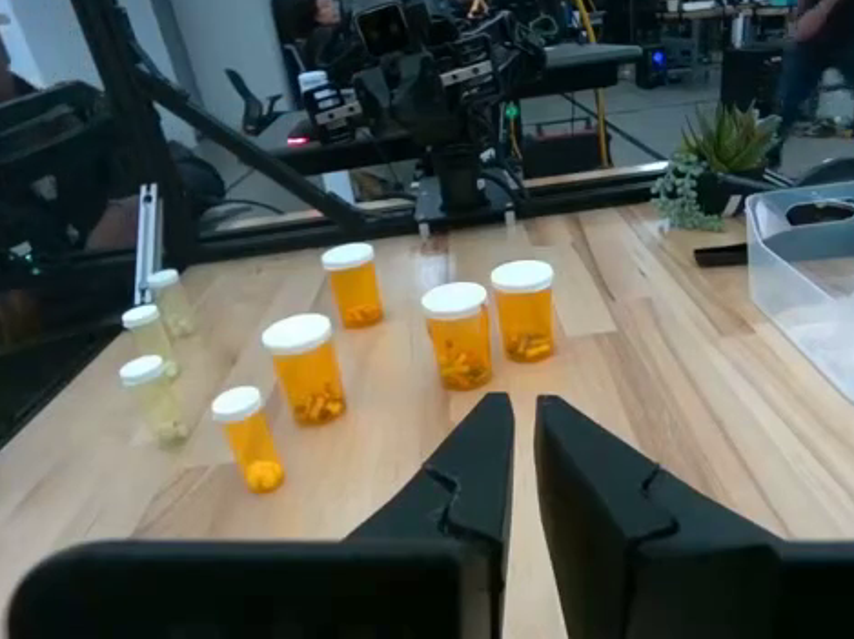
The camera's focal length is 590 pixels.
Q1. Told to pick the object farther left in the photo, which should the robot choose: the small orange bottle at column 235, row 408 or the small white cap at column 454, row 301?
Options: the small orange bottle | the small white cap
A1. the small orange bottle

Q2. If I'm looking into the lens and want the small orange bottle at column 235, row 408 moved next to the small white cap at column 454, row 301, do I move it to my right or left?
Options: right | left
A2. left

